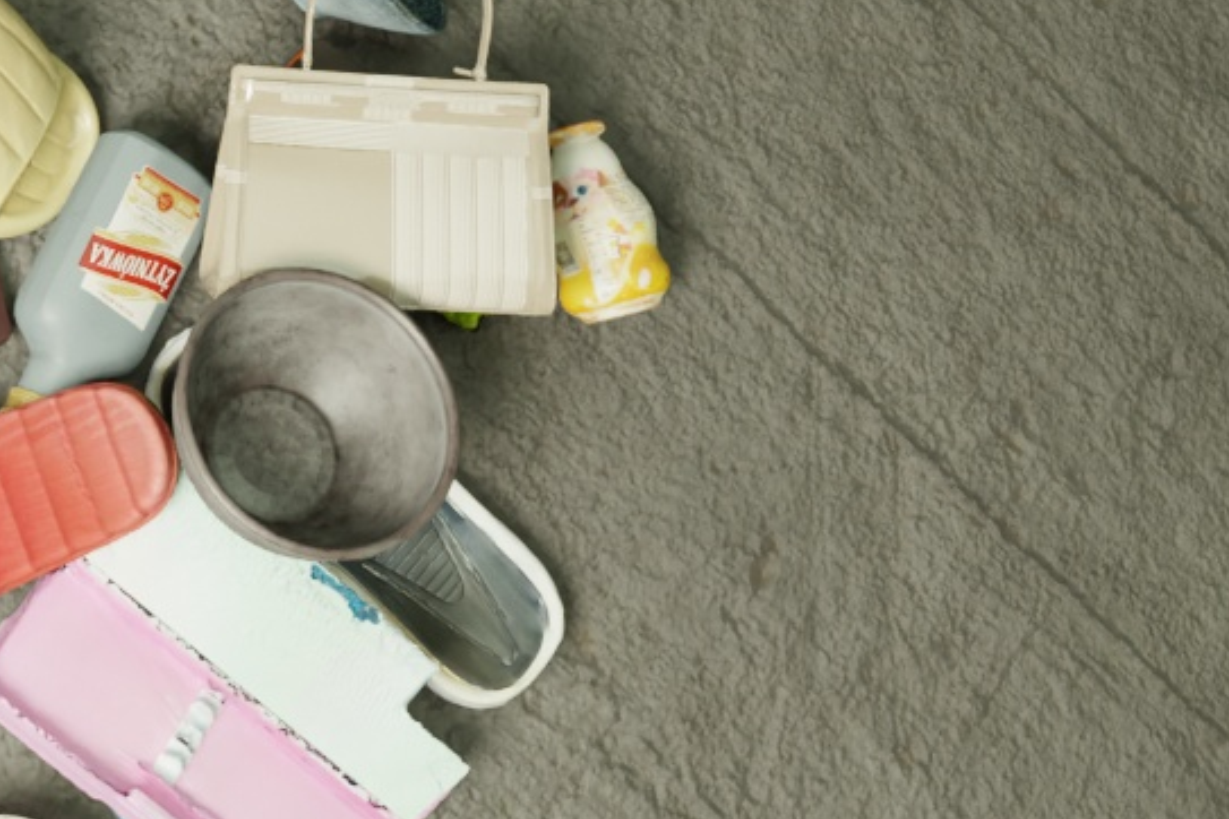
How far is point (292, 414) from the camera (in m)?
0.971
